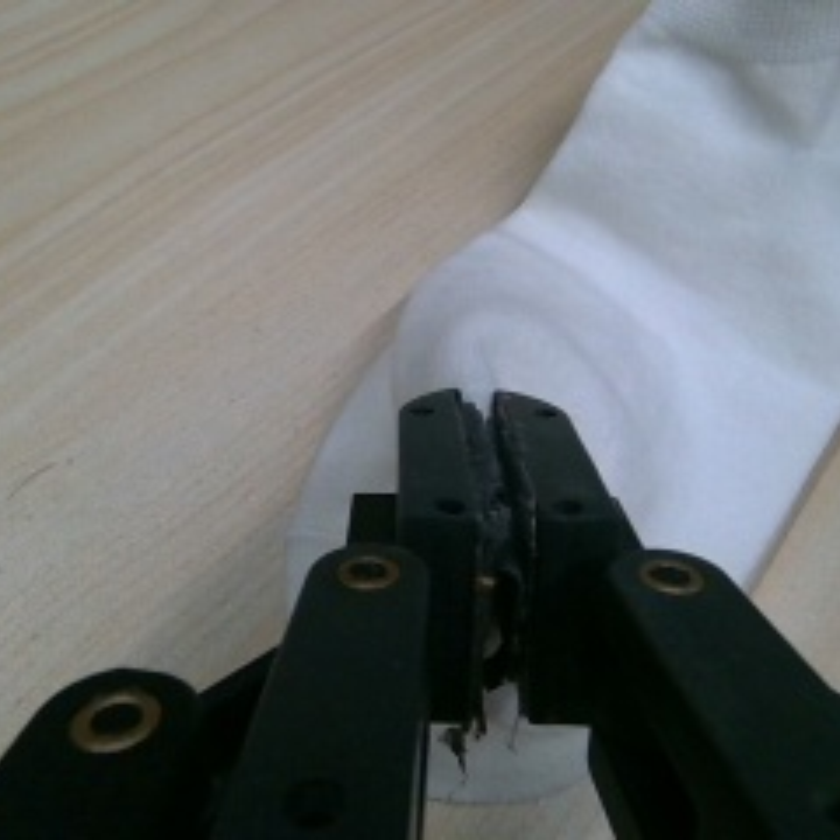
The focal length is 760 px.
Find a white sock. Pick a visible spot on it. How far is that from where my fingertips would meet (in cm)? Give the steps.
Where the fingertips would meet: at (478, 470), depth ≈ 11.4 cm
White sock: at (764, 204), depth ≈ 15.9 cm
Ahead = object depth - fingertip depth = 15.9 - 11.4 = 4.5 cm
Right of the fingertips ≈ 6.4 cm
Down from the fingertips ≈ -5.3 cm
Straight-line distance = √(ahead² + right² + down²) = √(4.5² + 6.4² + (-5.3)²) = 9.4 cm
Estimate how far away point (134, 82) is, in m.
0.179
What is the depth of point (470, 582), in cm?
7.8
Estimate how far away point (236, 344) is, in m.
0.149
